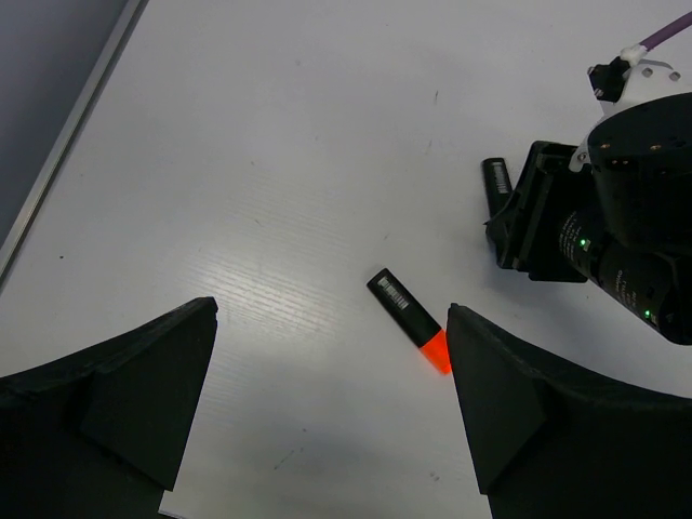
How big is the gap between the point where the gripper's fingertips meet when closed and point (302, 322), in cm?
22.3

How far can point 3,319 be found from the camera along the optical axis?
0.338 m

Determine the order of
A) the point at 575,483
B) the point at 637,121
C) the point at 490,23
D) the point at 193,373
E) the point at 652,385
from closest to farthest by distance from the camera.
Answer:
the point at 575,483, the point at 193,373, the point at 637,121, the point at 652,385, the point at 490,23

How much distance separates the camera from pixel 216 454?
1.114 ft

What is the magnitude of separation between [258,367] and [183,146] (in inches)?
8.21

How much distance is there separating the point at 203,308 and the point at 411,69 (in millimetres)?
377

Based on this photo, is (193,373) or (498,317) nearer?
(193,373)

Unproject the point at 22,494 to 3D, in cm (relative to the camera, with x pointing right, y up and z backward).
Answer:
(-5.1, -3.6, -6.6)

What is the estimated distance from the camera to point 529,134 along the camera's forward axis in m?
0.433

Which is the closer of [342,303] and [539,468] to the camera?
[539,468]

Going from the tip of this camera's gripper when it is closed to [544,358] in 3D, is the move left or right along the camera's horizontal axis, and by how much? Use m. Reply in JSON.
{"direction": "right", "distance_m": 0.050}

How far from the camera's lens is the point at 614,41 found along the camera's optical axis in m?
0.470

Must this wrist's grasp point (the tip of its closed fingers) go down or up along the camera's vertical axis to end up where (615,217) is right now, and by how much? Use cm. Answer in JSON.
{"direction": "up", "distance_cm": 3.9}

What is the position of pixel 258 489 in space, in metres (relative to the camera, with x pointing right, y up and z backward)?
(-0.070, -0.181, -0.339)

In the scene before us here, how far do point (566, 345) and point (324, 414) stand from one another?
233mm

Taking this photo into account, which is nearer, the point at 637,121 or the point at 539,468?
the point at 539,468

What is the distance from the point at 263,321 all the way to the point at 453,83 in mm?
303

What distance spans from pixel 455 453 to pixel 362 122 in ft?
1.029

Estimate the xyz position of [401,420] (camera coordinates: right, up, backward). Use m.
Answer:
(0.048, -0.134, -0.364)

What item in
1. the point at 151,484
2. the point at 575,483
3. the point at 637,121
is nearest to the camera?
the point at 575,483

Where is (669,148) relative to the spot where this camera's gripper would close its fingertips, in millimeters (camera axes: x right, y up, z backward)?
(139, 64, -23)

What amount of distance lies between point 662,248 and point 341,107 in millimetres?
300

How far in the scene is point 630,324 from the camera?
0.408 meters

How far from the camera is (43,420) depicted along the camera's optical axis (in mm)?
66

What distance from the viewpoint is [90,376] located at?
8.0 centimetres

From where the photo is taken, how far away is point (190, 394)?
12.8 centimetres

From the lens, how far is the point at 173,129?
1.263ft
